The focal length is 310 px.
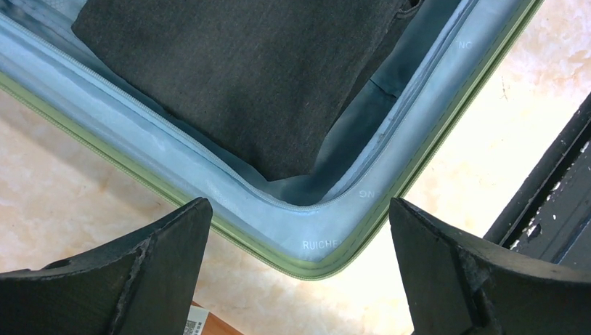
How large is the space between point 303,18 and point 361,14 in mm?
45

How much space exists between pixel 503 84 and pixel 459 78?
0.558 ft

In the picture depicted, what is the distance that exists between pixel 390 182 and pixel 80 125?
243 mm

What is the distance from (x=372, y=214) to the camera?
10.01 inches

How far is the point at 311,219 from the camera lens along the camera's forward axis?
9.92 inches

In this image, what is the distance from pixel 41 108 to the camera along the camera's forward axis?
8.49 inches

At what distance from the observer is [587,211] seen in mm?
401

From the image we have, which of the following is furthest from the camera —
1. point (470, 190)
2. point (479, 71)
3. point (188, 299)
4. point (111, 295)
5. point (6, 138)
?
point (470, 190)

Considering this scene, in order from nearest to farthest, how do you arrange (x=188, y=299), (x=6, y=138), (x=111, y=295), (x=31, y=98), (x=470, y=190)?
(x=111, y=295) → (x=188, y=299) → (x=31, y=98) → (x=6, y=138) → (x=470, y=190)

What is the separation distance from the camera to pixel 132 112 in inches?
9.49

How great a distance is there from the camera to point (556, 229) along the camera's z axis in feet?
1.306

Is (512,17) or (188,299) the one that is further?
(512,17)

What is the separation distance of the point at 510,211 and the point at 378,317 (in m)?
0.216

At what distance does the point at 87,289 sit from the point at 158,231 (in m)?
0.036

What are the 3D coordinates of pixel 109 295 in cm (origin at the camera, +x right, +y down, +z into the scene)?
(-4.2, 2.9, 7.1)

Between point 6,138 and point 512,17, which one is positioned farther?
point 6,138

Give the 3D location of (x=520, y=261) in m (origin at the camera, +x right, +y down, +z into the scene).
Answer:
(0.055, 0.023, 0.076)

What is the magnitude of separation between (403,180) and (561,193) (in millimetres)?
298

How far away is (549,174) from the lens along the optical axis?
40.3 centimetres

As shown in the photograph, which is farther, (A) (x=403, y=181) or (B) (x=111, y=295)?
(A) (x=403, y=181)

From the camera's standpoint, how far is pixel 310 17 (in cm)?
24.9

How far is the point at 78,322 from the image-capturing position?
0.203 feet

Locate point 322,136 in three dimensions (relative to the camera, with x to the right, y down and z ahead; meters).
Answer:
(0.023, -0.026, 0.267)
